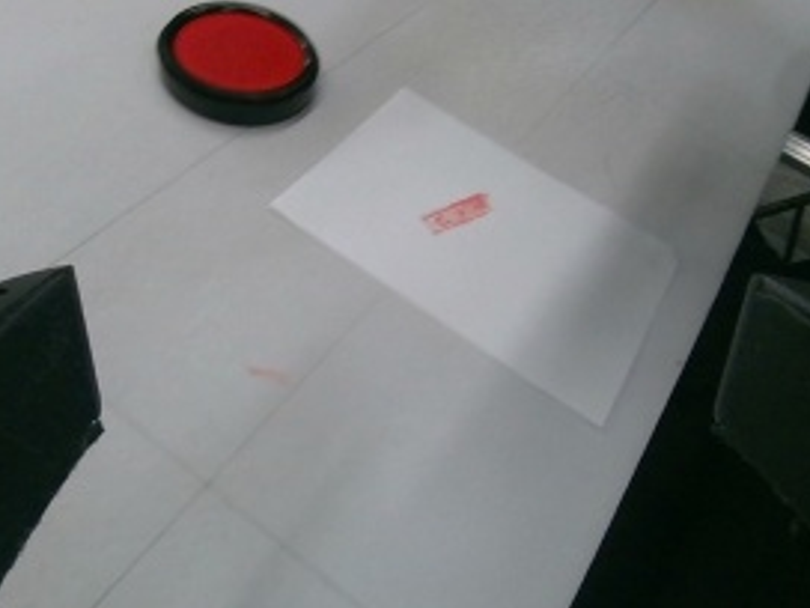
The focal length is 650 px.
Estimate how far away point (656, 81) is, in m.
0.35
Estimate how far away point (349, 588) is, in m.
0.18
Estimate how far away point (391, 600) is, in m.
0.18
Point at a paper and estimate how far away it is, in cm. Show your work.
Pixel: (510, 257)
Edge pixels: (334, 150), (641, 340)
Apparent span = √((641 - 334)² + (340 - 150)²) = 361 px
Actual span ≈ 14.8 cm
Distance = focal length × actual span / apparent span = 650 × 14.8 / 361 = 26.6 cm
